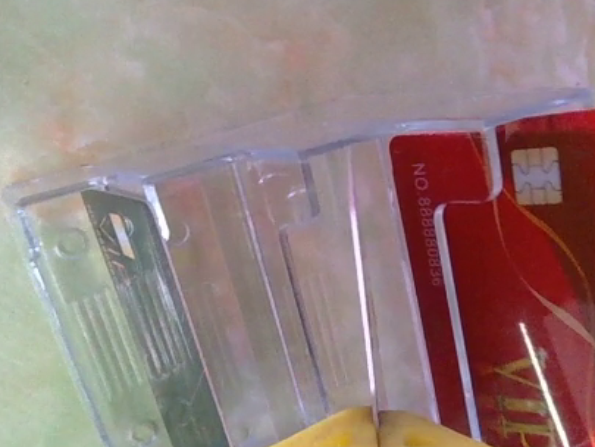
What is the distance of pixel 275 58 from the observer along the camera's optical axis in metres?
0.174

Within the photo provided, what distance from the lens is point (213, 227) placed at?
17.8 centimetres

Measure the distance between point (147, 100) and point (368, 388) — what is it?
12.2 cm

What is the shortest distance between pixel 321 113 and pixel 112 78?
62 millimetres

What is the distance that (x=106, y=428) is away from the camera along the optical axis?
0.176 metres

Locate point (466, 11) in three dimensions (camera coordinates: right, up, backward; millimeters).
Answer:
(60, 75, -196)

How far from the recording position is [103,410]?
175mm

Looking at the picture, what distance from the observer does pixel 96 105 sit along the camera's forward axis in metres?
0.159

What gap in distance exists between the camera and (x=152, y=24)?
161 mm

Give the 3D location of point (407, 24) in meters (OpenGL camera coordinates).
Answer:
(0.037, 0.067, -0.188)

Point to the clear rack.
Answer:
[234,302]

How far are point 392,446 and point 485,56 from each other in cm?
16.5

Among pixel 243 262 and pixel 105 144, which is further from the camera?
pixel 243 262

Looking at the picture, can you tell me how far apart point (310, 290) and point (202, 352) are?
39 mm

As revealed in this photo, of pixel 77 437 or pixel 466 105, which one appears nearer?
pixel 77 437

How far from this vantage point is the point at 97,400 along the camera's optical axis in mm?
174

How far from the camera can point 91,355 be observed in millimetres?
171

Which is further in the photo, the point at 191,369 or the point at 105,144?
the point at 191,369

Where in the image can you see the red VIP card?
(554, 302)
